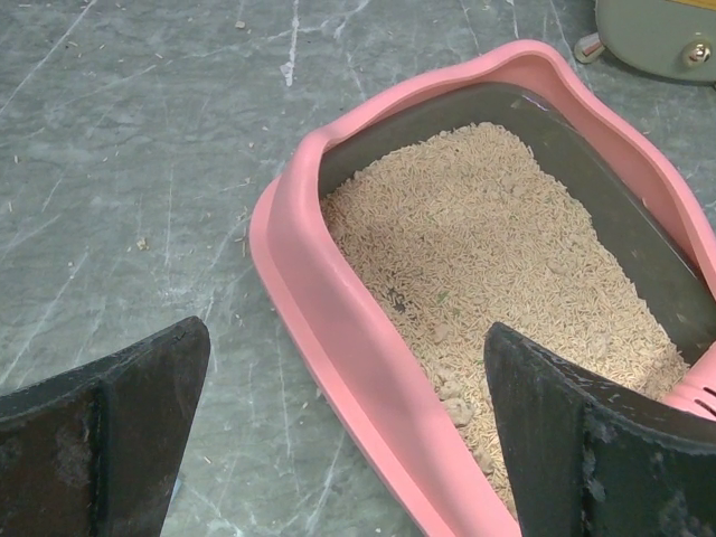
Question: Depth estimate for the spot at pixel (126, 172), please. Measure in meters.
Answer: about 0.392 meters

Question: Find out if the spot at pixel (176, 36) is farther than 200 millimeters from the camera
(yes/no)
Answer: yes

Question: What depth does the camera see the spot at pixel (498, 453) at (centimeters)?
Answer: about 33.7 centimeters

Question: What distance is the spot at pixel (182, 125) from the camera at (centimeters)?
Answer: about 41.2 centimeters

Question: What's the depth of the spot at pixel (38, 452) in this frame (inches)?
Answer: about 2.8 inches

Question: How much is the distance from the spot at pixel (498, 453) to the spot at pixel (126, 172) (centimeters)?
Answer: about 35.8 centimeters

